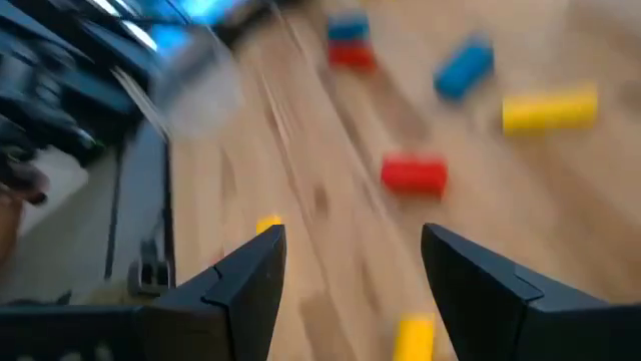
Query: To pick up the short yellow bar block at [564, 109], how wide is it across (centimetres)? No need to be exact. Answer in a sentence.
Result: A gripper closing on the short yellow bar block at [564, 109] needs an opening of about 3 centimetres.
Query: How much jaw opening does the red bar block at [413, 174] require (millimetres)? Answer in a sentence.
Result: Side to side, the width of the red bar block at [413, 174] is about 37 millimetres.
